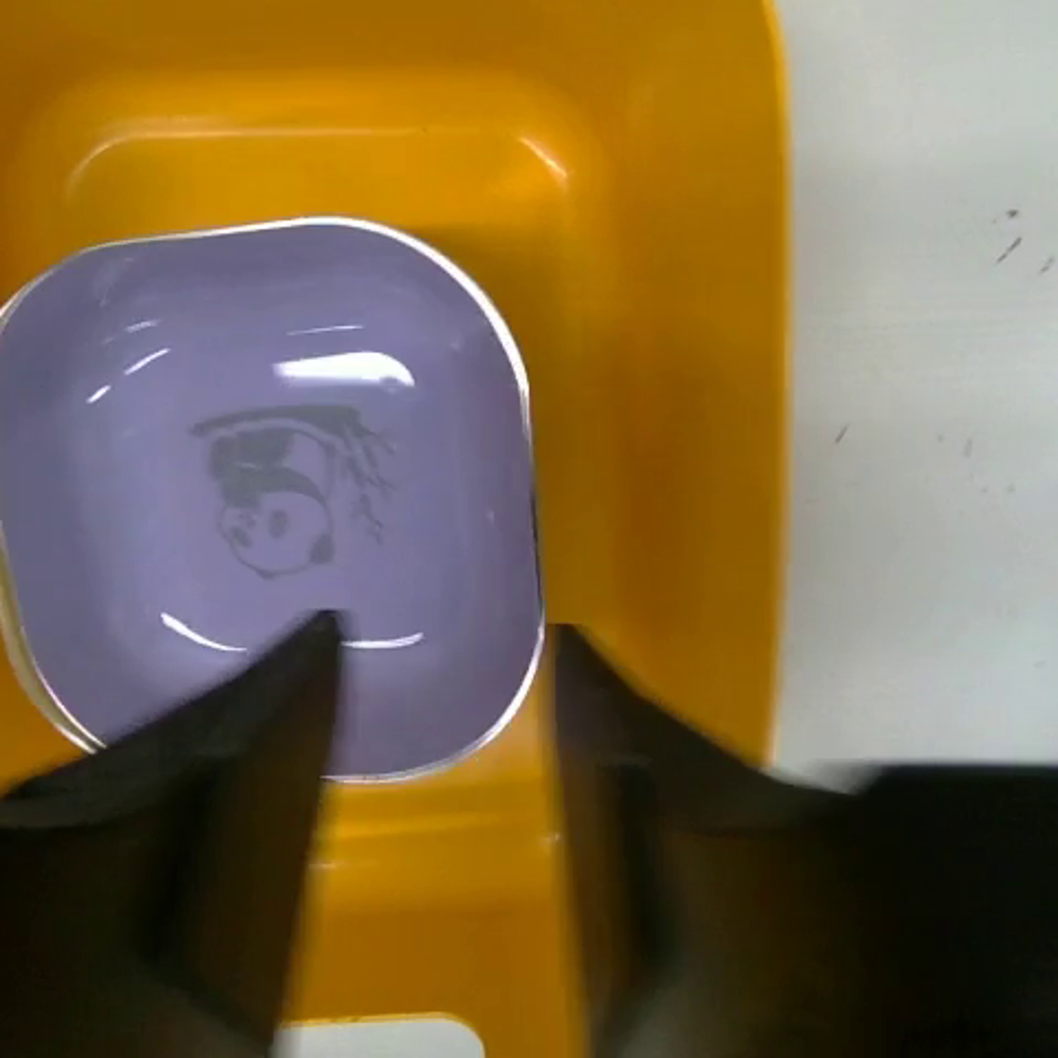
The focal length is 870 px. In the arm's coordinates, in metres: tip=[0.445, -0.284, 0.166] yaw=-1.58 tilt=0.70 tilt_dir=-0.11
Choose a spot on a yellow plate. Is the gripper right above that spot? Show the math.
Yellow plate: pixel (587, 148)
Spot straight below the gripper: (425, 526)
Offset right in the picture ≈ 0.049 m
Offset up in the picture ≈ 0.111 m
Picture right, in the arm's axes = (cos(yaw), sin(yaw)) = (cos(-1.58), sin(-1.58)) = (-0.009, -1.000)
Picture up, in the arm's axes = (-sin(yaw), cos(yaw)) = (1.000, -0.009)
Move = offset right * picture right + offset up * picture up = 0.049 * (-0.009, -1.000) + 0.111 * (1.000, -0.009) = (0.111, -0.050) m
Target = tip + move = (0.445, -0.284) + (0.111, -0.050) = (0.556, -0.334) m
Distance to move = sqrt(0.111^2 + (-0.050)^2) = 0.122 m
Lined up (within 0.02 m)? 0.122 >= 0.02, so no
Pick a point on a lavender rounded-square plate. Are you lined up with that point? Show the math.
Lavender rounded-square plate: pixel (234, 430)
Spot straight below the gripper: (425, 526)
Offset right in the picture ≈ -0.056 m
Offset up in the picture ≈ 0.026 m
Picture right, in the arm's axes = (cos(yaw), sin(yaw)) = (cos(-1.58), sin(-1.58)) = (-0.009, -1.000)
Picture up, in the arm's axes = (-sin(yaw), cos(yaw)) = (1.000, -0.009)
Move = offset right * picture right + offset up * picture up = -0.056 * (-0.009, -1.000) + 0.026 * (1.000, -0.009) = (0.027, 0.056) m
Target = tip + move = (0.445, -0.284) + (0.027, 0.056) = (0.472, -0.228) m
Distance to move = sqrt(0.027^2 + 0.056^2) = 0.062 m
Lined up (within 0.02 m)? 0.062 >= 0.02, so no
